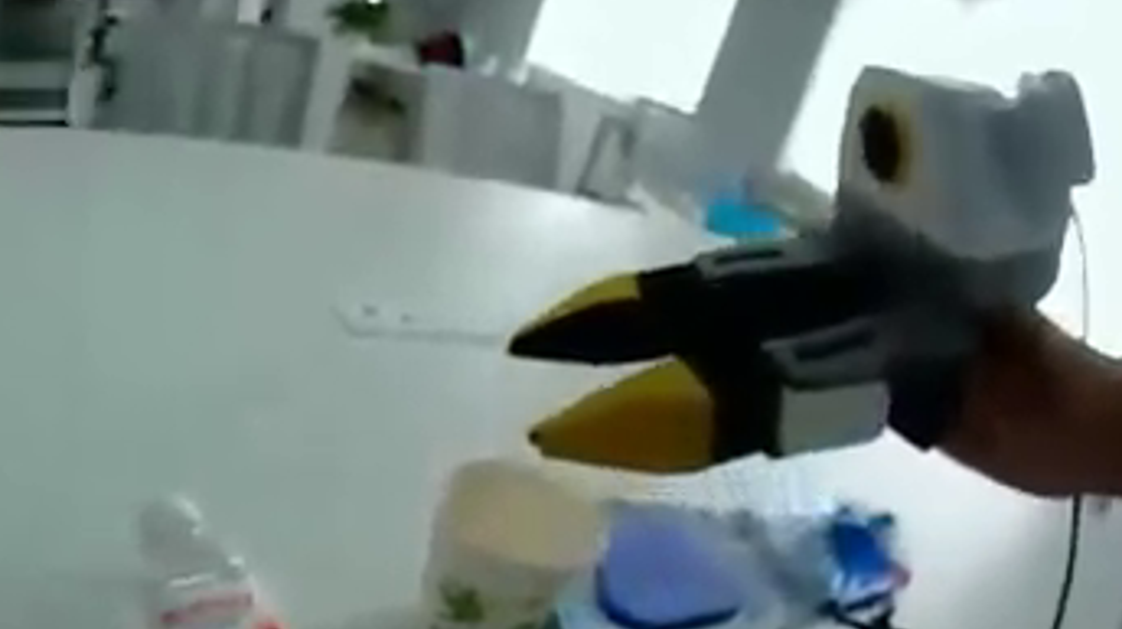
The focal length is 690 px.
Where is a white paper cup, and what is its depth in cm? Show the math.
Pixel: (513, 532)
Edges: (433, 529), (553, 602)
Size in the image = sqrt((553 - 433)^2 + (602 - 529)^2) = 140 px
True size: about 5.9 cm
Distance from the camera = focal length * true size / size in the image = 690 * 5.9 / 140 = 29.1 cm
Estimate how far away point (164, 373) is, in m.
0.435
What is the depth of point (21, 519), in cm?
29.5
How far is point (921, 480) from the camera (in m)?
0.680
